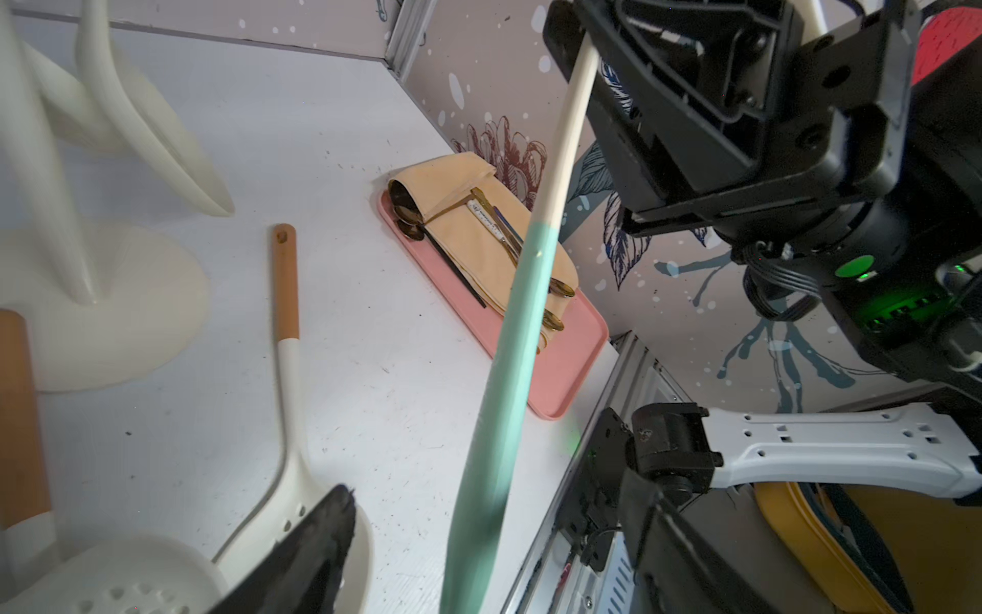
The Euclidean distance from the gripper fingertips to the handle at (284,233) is 356 millimetres.
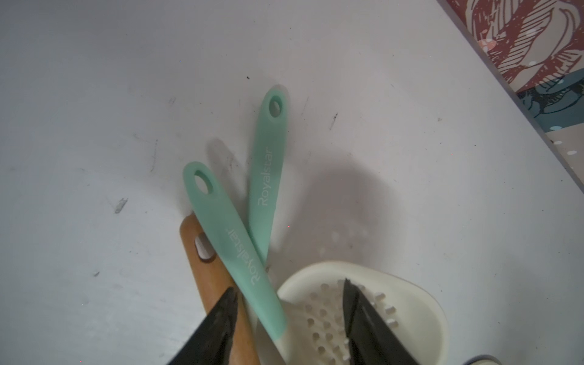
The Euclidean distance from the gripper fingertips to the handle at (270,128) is 93 millimetres.
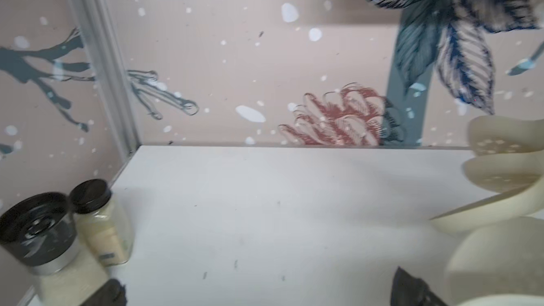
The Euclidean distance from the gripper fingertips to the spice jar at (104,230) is 302 millimetres.
